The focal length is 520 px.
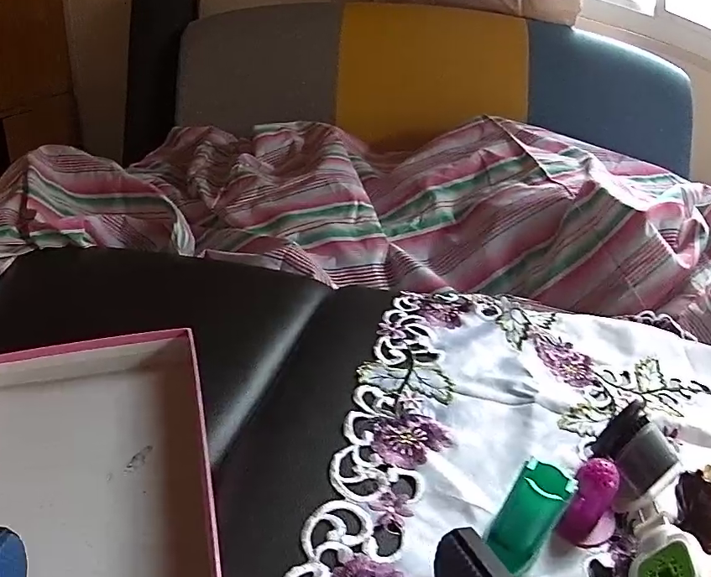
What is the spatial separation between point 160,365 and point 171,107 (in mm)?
957

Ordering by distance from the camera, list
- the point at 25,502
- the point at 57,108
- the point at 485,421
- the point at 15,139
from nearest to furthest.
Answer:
the point at 25,502, the point at 485,421, the point at 15,139, the point at 57,108

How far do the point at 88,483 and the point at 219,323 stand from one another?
222mm

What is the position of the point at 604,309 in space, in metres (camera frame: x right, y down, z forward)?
(0.322, 0.013, 0.608)

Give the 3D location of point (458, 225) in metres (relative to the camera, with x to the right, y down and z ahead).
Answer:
(0.154, -0.095, 0.751)

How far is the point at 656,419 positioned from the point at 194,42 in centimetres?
113.7

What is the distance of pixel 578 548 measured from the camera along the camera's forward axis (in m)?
0.282

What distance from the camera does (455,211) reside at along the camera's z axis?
0.764 m

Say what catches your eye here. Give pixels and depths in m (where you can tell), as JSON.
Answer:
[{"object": "white cloth", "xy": [493, 381], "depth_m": 0.424}, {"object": "pink-rimmed tray", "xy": [196, 454]}, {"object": "black tabletop", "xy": [89, 297], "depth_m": 0.510}, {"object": "green container", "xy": [525, 514], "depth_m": 0.260}]

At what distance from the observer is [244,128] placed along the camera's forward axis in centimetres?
106.5

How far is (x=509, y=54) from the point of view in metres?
0.931

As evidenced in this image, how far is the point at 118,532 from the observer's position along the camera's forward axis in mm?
248

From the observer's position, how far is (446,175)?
79.1 centimetres

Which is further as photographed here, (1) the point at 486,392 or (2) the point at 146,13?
(2) the point at 146,13

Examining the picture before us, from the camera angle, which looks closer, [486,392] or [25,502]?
[25,502]

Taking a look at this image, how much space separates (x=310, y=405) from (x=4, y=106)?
50.43 inches

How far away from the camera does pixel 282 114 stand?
3.406 feet

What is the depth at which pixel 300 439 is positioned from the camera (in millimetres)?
341
